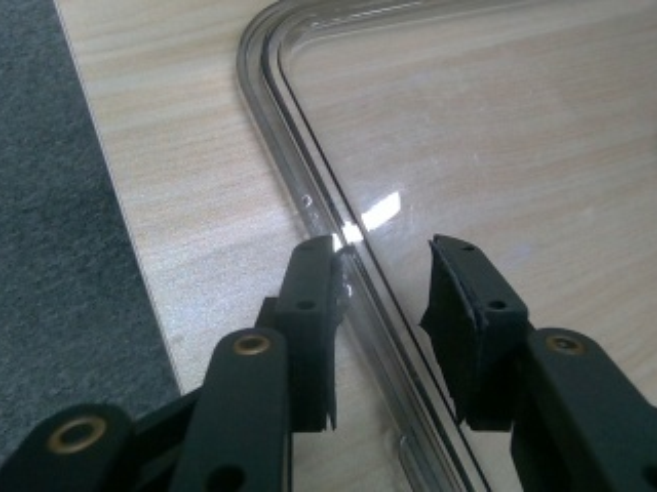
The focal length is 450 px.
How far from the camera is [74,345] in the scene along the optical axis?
0.676 meters

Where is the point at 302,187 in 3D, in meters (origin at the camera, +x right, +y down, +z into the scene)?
(-0.007, -0.015, 0.117)

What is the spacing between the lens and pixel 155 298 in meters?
0.100

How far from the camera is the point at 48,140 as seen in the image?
0.775 m

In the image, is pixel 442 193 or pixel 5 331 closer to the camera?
pixel 442 193

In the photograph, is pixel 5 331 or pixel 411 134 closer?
pixel 411 134

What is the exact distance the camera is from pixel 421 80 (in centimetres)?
13.9

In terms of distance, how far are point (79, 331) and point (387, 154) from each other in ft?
2.301

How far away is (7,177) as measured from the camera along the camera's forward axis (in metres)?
0.740

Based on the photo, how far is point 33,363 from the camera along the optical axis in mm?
658

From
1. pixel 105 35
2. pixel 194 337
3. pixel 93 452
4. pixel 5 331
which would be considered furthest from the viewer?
pixel 5 331

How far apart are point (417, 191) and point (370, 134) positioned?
22 millimetres

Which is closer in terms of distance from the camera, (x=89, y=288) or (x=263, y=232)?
(x=263, y=232)

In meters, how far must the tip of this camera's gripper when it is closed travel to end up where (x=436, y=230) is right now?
0.022

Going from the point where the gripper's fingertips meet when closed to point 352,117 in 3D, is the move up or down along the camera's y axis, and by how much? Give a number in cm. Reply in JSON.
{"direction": "up", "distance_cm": 4.4}

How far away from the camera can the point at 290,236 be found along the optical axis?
0.112 meters

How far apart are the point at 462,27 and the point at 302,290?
0.409ft

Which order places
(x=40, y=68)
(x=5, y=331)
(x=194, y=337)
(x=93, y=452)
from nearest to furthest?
1. (x=93, y=452)
2. (x=194, y=337)
3. (x=5, y=331)
4. (x=40, y=68)

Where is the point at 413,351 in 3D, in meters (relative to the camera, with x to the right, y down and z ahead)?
(0.021, 0.026, 0.108)

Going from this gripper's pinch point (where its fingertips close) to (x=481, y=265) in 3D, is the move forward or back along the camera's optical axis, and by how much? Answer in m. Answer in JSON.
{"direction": "back", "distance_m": 0.029}

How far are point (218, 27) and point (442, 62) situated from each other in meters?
0.071

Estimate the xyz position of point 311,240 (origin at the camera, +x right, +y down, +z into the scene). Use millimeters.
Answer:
(-4, -1, 108)

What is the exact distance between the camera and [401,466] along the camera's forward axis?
98 millimetres

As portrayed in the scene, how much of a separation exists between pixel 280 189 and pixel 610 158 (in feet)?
0.371

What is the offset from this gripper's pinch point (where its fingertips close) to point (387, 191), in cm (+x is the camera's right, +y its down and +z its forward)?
(0.3, -2.1, 1.0)

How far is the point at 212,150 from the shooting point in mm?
115

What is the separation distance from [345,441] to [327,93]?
9.4 centimetres
